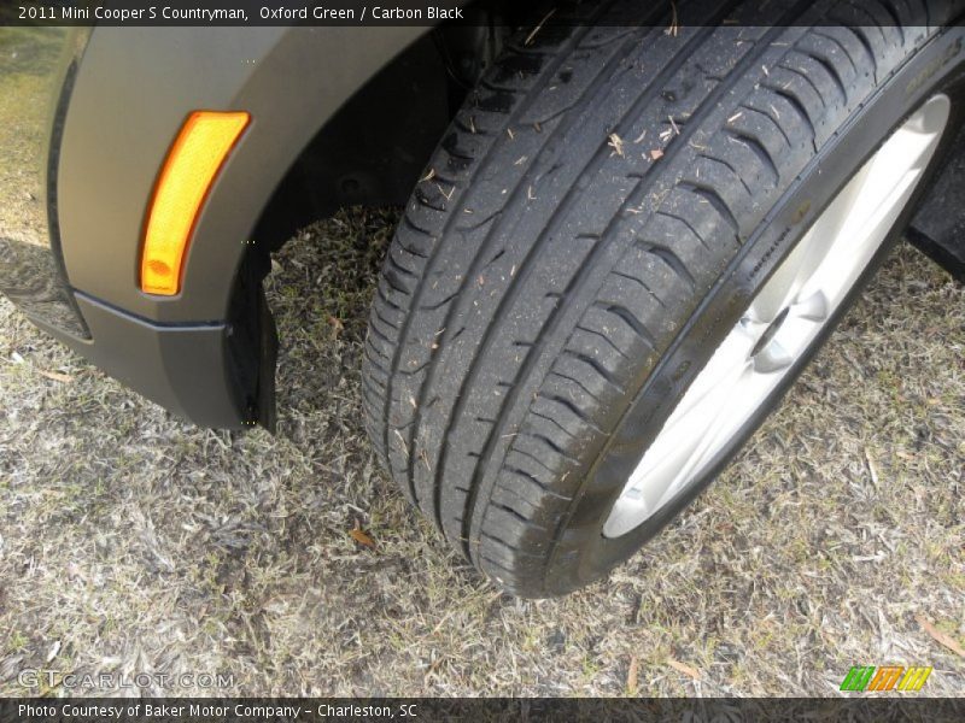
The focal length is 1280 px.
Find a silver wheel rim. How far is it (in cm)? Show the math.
Pixel: (781, 322)
Endpoints: (618, 535), (947, 98)
Apparent size = √((947 - 618)² + (535 - 98)²) = 547 px
True size ≈ 47.5 cm
Depth = focal length × true size / apparent size = 1280 × 47.5 / 547 = 111.2 cm
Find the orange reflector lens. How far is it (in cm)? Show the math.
Pixel: (185, 195)
Endpoints: (146, 292), (216, 113)
Apparent size = √((216 - 146)² + (292 - 113)²) = 192 px
True size ≈ 12.5 cm
Depth = focal length × true size / apparent size = 1280 × 12.5 / 192 = 83.3 cm
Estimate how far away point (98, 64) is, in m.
0.80
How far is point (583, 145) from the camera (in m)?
0.87
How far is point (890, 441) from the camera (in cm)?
128.4
